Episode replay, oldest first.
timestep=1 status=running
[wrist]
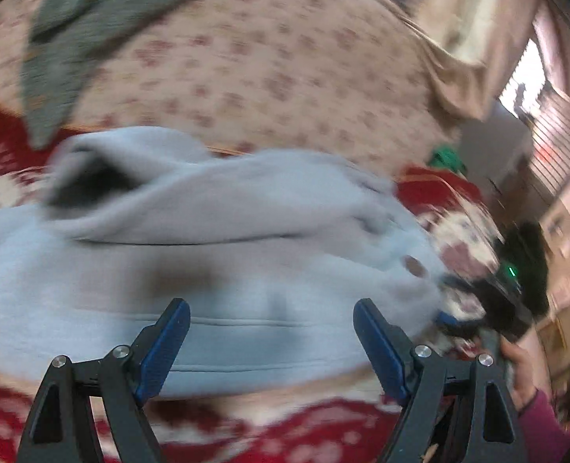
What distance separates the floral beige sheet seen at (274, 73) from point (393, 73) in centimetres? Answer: 35.2 cm
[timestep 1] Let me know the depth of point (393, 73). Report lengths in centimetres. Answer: 50.7 cm
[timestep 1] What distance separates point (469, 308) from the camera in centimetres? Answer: 38.3 cm
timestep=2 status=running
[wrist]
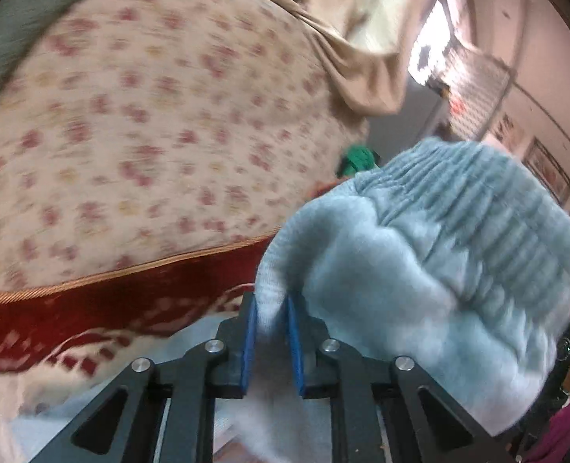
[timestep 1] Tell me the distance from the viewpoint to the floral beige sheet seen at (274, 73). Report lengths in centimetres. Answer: 40.6 cm
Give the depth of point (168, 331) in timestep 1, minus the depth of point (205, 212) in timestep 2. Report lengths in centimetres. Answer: -31.9 cm
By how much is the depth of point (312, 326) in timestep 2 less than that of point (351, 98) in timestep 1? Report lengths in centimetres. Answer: 42.1 cm
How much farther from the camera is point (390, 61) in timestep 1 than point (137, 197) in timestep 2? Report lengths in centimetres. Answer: 17.7 cm
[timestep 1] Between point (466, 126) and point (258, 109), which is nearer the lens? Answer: point (258, 109)
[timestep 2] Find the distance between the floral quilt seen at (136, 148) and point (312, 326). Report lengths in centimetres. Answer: 33.9 cm
